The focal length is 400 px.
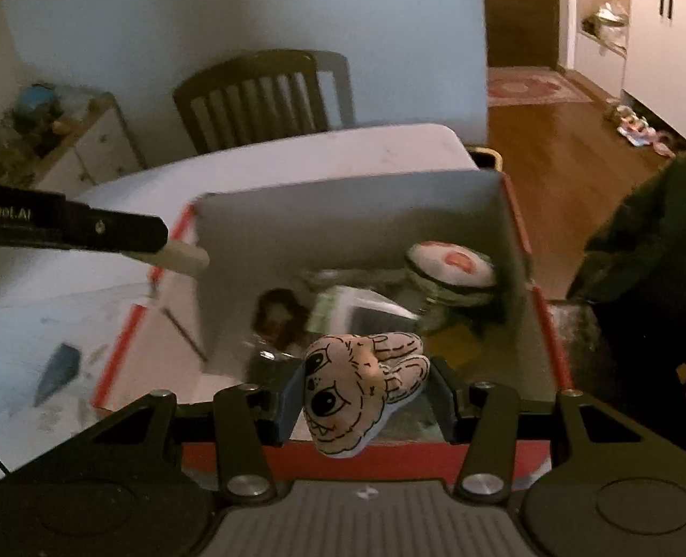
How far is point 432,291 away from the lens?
0.271m

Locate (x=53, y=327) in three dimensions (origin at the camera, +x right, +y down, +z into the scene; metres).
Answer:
(-0.390, 0.067, 0.429)

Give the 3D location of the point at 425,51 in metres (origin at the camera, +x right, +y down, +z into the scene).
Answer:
(0.251, -0.716, 1.094)

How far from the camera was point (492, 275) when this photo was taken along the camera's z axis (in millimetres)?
275

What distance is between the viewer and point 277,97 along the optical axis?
113.0 cm

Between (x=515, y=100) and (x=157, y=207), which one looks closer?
(x=157, y=207)

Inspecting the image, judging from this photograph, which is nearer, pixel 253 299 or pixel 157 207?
pixel 253 299

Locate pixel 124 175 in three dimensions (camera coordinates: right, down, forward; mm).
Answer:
(-770, -356, 1216)

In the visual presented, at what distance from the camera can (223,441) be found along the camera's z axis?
0.070m

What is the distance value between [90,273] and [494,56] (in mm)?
2838

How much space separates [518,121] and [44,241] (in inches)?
91.56

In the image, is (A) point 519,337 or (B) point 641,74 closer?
(A) point 519,337

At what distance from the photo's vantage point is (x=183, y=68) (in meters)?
1.099

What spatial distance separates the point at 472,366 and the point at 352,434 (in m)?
0.202

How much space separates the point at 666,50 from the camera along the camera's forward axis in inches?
48.96

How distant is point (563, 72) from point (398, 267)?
2.925 meters

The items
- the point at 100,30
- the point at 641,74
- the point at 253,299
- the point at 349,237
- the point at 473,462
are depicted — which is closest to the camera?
the point at 473,462

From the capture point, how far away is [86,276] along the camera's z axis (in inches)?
19.16

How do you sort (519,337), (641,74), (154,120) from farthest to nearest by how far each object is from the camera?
(641,74), (154,120), (519,337)

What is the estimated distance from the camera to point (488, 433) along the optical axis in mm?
70

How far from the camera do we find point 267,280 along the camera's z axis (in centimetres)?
39.8

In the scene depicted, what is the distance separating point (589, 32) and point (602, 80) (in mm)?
362

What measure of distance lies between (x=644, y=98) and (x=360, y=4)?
5.722 ft
